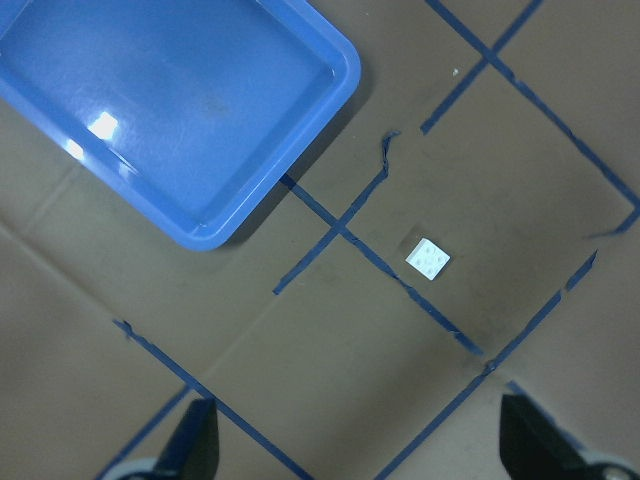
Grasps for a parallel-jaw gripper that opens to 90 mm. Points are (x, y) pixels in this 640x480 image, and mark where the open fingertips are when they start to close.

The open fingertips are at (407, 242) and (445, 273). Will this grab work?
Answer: Yes

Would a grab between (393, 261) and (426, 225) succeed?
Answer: No

